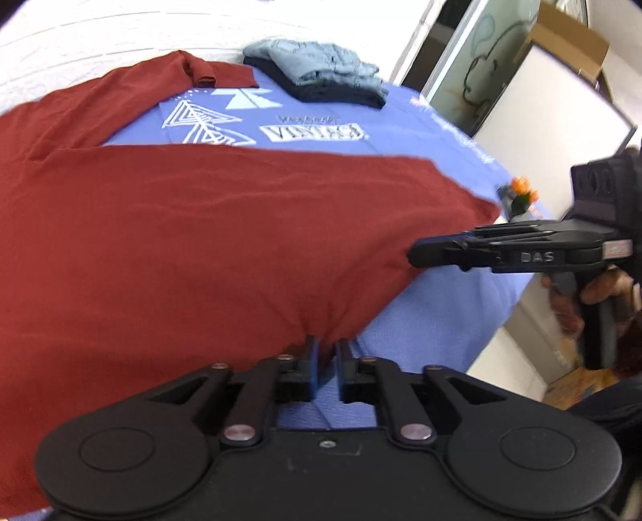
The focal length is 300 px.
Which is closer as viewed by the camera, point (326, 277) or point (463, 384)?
point (463, 384)

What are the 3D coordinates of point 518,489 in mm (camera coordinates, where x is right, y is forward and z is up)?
(35, 36, -40)

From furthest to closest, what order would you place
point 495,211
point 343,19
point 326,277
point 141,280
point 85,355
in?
point 343,19 → point 495,211 → point 326,277 → point 141,280 → point 85,355

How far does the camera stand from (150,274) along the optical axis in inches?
5.77

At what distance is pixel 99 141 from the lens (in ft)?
0.64

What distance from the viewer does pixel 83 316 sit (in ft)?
0.38

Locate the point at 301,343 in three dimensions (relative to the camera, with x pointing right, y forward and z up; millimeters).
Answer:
(-16, 160, -37)

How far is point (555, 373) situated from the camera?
1032 mm

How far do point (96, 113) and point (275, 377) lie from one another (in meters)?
0.34

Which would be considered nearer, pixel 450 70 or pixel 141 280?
pixel 141 280

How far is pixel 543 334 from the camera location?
3.475 ft

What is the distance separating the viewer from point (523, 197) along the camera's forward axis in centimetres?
45.0

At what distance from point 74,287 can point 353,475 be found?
166 millimetres

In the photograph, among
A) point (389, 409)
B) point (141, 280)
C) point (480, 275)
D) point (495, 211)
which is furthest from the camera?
point (495, 211)

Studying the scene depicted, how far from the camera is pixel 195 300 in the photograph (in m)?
0.15

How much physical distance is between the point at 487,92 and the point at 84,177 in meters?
1.47

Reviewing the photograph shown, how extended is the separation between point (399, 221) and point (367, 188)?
0.161ft

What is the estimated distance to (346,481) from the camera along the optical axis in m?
0.05

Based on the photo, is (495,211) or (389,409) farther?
(495,211)

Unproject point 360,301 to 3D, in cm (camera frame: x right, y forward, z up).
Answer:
(1.9, 19.5, -1.7)

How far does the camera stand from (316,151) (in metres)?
0.30

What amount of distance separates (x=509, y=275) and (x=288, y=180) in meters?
0.26

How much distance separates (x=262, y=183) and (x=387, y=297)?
0.13 metres
